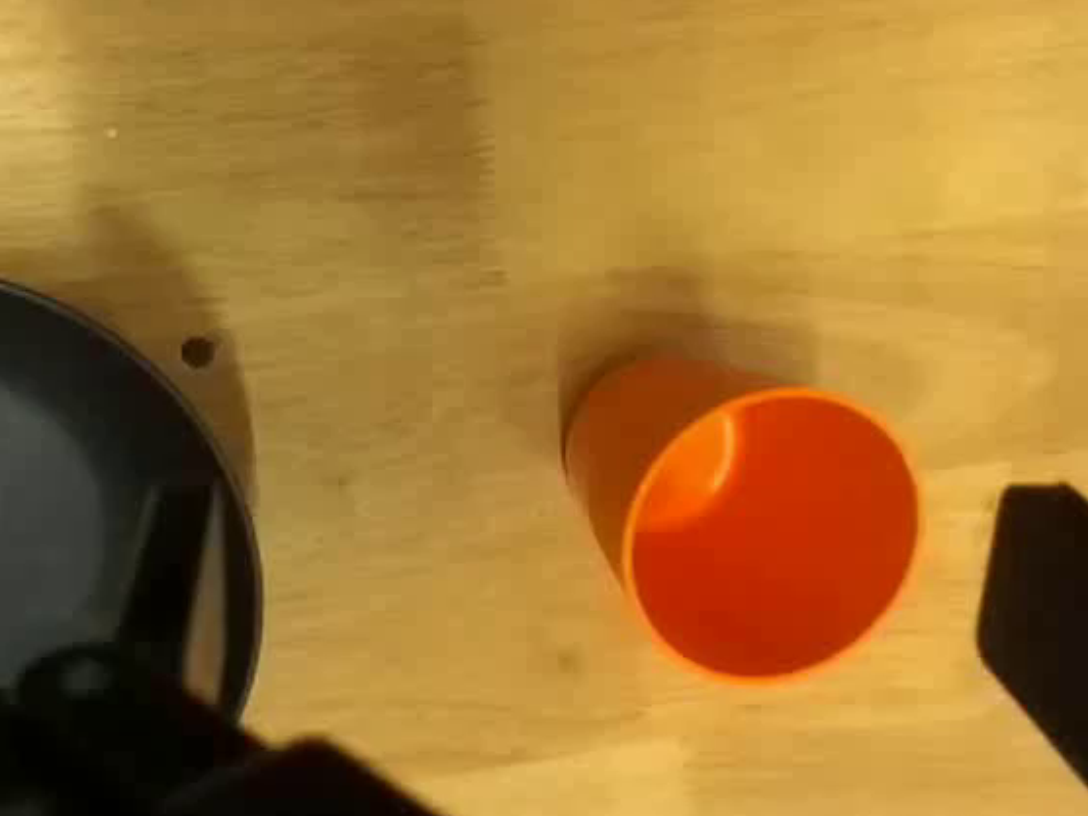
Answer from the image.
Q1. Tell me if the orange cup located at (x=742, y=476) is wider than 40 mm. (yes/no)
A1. yes

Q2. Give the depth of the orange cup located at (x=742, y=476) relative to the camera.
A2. It's roughly 42.0 cm from the lens.

